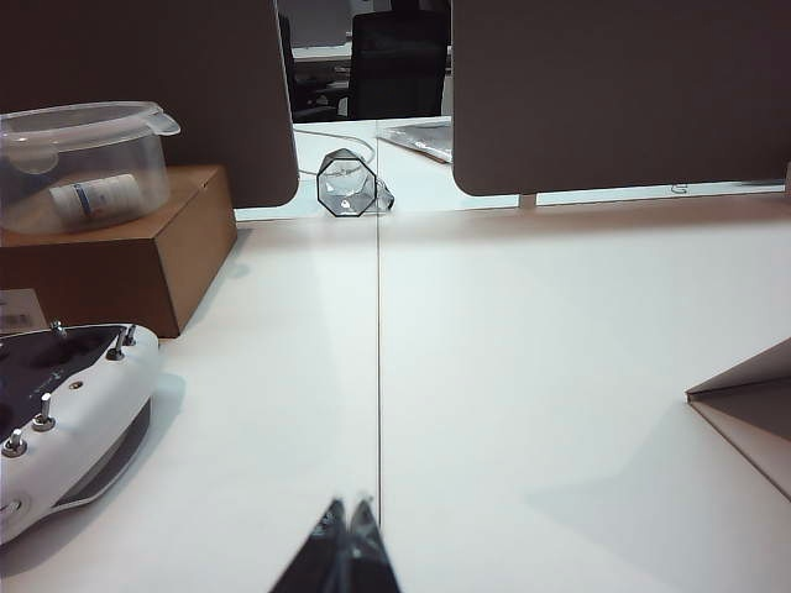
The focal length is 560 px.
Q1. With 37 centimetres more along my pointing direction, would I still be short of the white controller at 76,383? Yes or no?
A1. no

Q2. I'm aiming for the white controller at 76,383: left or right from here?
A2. left

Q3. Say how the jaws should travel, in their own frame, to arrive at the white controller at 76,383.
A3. 18.3 centimetres to the left, 12.2 centimetres down and 19.5 centimetres forward

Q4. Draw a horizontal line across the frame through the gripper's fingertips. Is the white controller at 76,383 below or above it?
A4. above

